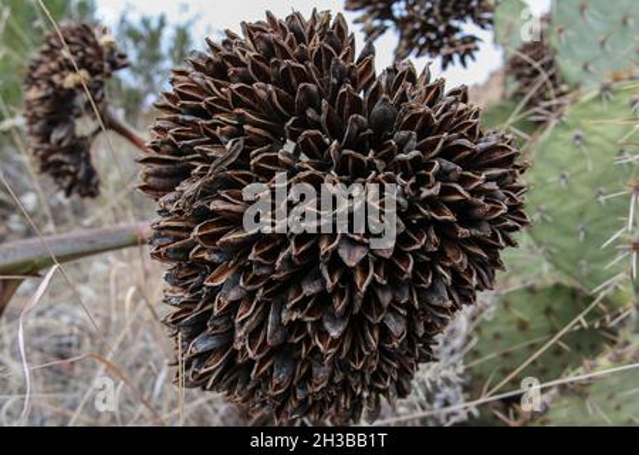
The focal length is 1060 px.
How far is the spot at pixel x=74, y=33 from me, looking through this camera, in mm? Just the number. 1183
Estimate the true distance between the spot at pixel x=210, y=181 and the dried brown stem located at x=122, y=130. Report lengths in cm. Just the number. 36.4
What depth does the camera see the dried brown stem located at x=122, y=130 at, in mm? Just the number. 1198
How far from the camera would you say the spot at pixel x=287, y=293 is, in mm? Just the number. 861
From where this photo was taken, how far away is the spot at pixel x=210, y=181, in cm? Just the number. 86.7
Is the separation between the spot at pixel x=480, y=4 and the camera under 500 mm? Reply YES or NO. NO.
